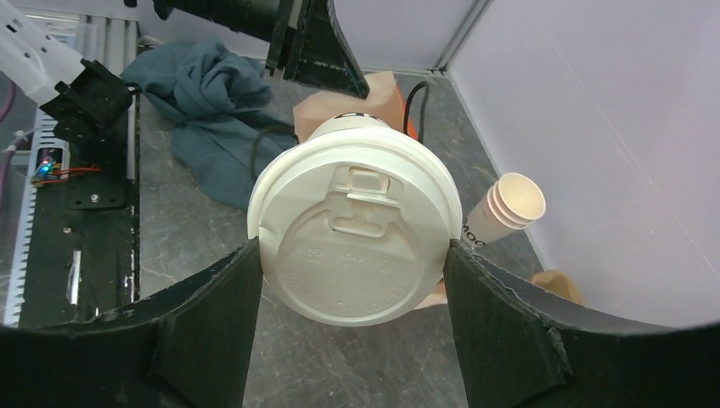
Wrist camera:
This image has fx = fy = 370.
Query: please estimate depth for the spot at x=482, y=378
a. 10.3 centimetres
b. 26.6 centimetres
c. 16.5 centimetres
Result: a. 10.3 centimetres
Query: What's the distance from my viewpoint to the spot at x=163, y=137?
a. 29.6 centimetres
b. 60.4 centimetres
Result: b. 60.4 centimetres
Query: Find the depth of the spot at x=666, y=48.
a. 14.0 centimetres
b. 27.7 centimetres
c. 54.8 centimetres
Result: c. 54.8 centimetres
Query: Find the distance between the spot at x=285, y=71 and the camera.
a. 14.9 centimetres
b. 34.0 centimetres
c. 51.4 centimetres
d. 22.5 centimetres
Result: b. 34.0 centimetres
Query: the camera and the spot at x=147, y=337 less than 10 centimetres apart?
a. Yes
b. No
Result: a. Yes
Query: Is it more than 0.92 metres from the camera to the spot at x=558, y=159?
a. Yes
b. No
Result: b. No
